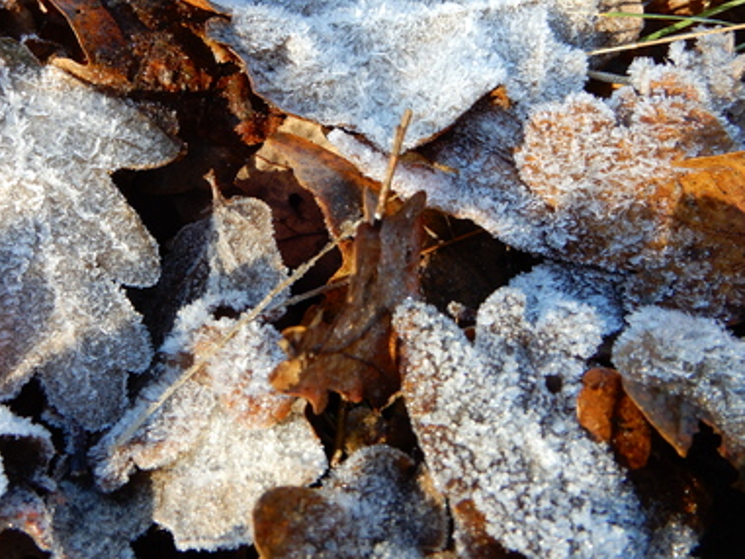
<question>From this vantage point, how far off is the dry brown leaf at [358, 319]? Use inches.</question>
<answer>roughly 7.0 in</answer>
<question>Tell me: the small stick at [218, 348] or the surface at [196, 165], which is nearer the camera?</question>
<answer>the small stick at [218, 348]</answer>
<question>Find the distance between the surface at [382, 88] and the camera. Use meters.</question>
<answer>roughly 0.215 m</answer>
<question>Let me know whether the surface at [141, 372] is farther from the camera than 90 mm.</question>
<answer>yes</answer>
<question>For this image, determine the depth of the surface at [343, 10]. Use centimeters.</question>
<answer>roughly 22.3 cm</answer>
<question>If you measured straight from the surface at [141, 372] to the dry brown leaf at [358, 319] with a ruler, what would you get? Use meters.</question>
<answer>roughly 0.052 m</answer>
